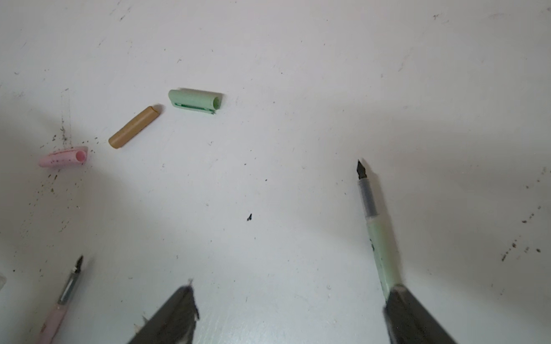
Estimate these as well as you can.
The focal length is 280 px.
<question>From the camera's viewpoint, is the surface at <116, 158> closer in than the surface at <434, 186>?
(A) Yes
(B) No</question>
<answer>(B) No</answer>
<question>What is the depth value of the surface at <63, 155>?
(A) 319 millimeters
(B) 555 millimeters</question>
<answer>(A) 319 millimeters</answer>
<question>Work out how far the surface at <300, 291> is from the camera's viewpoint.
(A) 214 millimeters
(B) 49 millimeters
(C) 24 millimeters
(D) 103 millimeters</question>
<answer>(A) 214 millimeters</answer>
